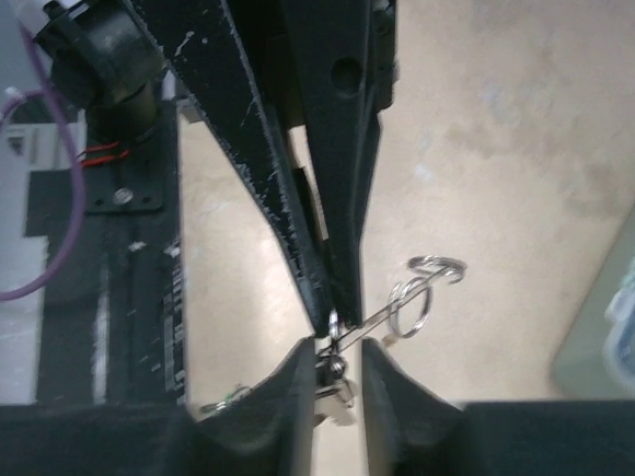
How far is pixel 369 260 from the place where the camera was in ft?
1.504

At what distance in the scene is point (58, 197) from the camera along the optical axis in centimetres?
43.7

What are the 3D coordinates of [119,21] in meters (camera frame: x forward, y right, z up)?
(0.351, -0.142, 0.156)

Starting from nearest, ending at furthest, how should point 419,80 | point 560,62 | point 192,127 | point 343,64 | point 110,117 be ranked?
point 343,64
point 110,117
point 192,127
point 419,80
point 560,62

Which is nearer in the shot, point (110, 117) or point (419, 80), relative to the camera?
point (110, 117)

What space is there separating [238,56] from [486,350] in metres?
0.401

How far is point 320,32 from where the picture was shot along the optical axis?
107 millimetres

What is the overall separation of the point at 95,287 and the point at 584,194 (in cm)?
51.3

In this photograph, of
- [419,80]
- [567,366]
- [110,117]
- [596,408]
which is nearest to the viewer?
[596,408]

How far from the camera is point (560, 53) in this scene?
61.2 cm

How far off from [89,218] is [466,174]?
379 millimetres

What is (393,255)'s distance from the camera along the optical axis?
1.523 ft

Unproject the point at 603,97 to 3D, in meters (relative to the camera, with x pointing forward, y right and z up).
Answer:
(0.591, 0.369, 0.181)

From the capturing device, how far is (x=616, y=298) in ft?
1.155

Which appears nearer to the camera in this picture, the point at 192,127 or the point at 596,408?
the point at 596,408

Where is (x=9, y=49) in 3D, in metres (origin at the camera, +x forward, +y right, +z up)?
(0.493, -0.308, 0.188)

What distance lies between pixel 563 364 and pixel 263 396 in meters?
0.400

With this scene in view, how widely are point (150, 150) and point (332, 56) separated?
0.392 meters

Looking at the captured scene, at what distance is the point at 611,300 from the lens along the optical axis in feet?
1.175

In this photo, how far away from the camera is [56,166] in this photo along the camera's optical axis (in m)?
0.448

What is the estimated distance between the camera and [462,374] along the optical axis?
425 mm

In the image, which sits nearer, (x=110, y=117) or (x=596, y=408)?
(x=596, y=408)

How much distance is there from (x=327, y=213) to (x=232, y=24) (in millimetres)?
53
